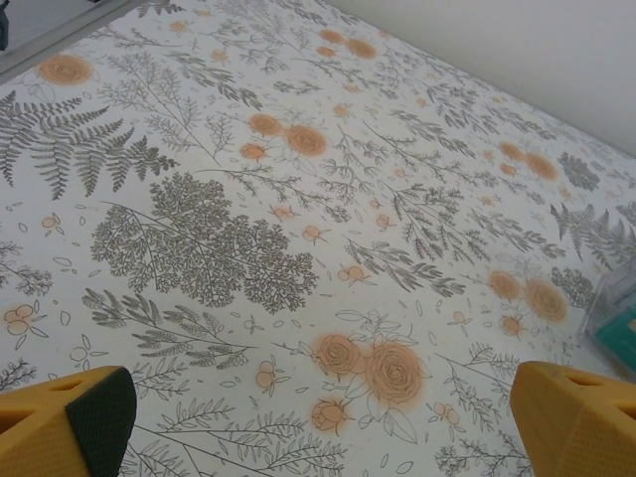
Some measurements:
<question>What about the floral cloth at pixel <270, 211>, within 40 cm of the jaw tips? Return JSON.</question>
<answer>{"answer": true}</answer>
